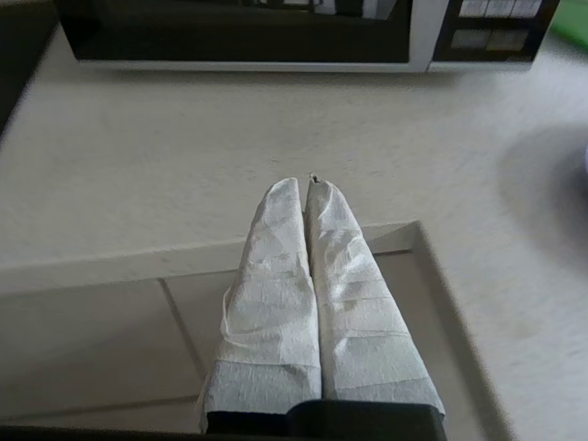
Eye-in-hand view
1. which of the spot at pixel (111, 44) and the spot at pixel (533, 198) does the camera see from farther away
The spot at pixel (111, 44)
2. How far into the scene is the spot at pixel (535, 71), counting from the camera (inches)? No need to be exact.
19in
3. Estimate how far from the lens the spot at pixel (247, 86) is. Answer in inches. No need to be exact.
19in
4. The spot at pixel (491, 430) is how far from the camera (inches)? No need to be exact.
11in
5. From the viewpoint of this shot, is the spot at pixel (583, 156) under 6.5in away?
No
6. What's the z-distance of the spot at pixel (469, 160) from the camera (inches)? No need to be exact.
16in
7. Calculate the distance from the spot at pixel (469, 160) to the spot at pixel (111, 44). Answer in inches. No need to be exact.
16in
